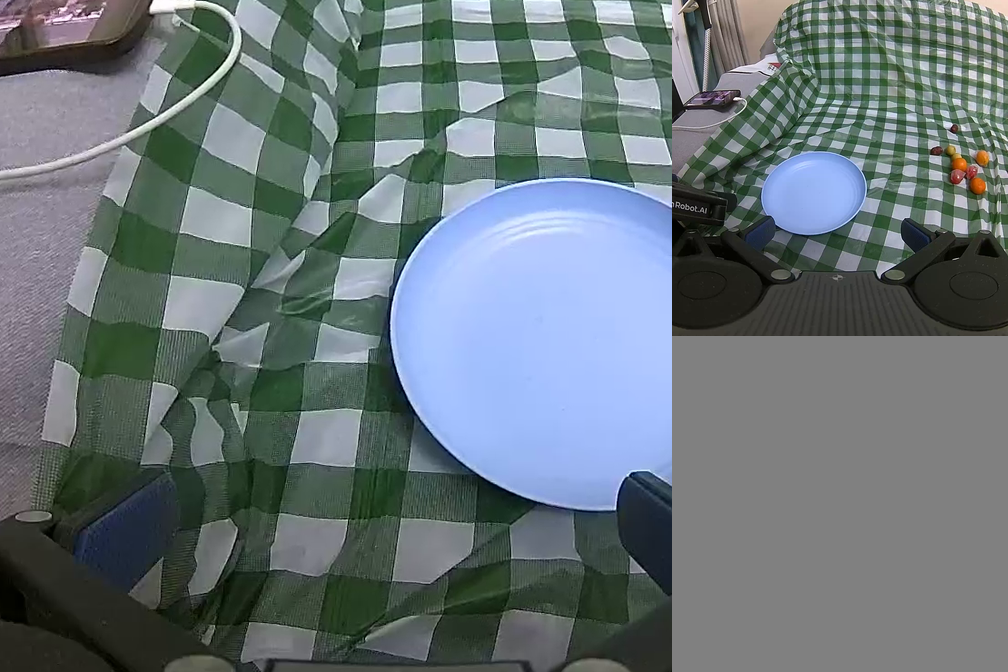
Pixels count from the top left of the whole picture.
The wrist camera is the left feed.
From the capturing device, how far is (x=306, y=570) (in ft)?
0.941

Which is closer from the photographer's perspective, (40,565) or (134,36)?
(40,565)

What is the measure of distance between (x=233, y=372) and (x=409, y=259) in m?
0.110

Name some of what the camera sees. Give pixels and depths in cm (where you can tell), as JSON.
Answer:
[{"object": "white cable", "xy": [80, 158]}, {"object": "phone", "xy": [24, 26], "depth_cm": 29.5}]

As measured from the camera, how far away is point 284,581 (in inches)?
11.22

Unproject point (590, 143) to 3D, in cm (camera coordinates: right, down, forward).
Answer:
(17.0, -12.9, 41.9)

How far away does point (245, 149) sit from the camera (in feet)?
1.126

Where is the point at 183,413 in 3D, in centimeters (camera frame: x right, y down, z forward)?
(-6.2, 3.1, 27.0)

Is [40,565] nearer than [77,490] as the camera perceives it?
Yes

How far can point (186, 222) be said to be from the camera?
0.299 metres

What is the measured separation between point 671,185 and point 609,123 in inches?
2.68

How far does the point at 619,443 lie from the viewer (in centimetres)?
30.3

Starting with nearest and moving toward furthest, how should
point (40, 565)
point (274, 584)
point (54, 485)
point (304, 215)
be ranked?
point (40, 565) < point (54, 485) < point (274, 584) < point (304, 215)

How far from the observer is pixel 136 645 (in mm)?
66

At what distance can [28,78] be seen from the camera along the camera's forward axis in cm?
28.5

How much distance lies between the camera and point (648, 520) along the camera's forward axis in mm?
119

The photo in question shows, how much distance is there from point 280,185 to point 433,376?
0.415 feet

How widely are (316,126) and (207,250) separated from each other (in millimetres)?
133
